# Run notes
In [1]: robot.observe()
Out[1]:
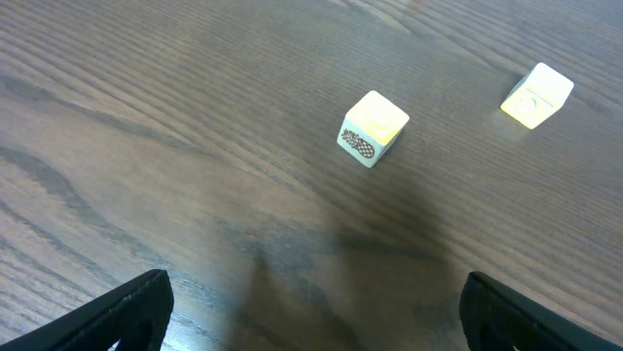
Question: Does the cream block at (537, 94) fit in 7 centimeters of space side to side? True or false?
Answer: true

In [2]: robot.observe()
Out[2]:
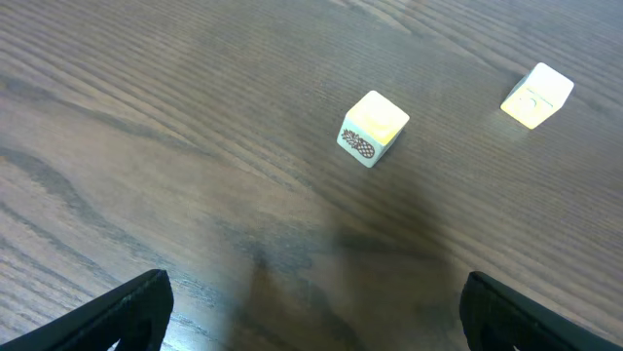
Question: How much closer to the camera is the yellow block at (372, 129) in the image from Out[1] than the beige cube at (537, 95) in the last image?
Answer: 3.8 centimeters

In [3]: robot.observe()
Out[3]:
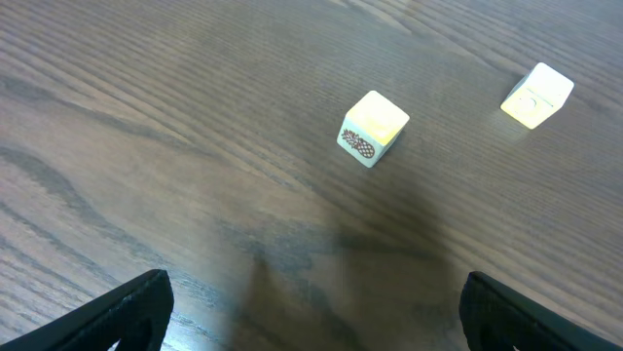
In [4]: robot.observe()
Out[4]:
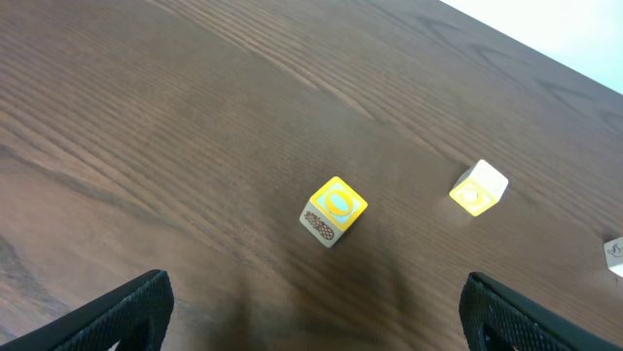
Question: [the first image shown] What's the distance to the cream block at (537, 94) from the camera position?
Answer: 21.9 centimeters

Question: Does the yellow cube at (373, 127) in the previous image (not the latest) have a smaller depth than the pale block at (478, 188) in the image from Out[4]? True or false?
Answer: true

